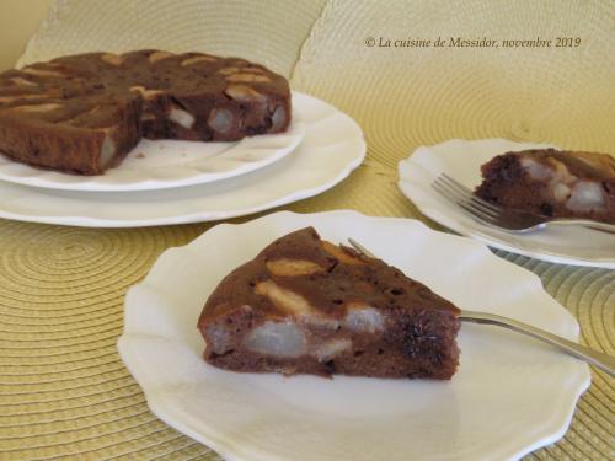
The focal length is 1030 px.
Please report the distance between the lens and the chocolate pear cake at x=329, y=316.
=> 0.405 m
closer to camera: the point at x=587, y=264 or the point at x=39, y=375?
=> the point at x=39, y=375
What's the depth to the point at x=51, y=193?
=> 0.527 m
Given 0.75 m, is the point at x=486, y=389 nearer the camera than that? Write 1 for yes and 0 for no.
=> 1
